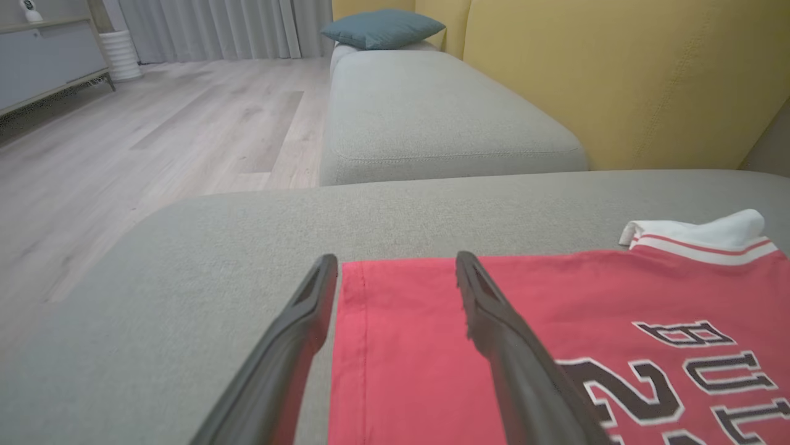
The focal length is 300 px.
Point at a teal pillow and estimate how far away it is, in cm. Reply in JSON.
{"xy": [379, 28], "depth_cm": 142.0}
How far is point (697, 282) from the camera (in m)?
0.257
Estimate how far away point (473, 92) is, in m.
0.807
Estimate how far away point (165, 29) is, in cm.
289.3
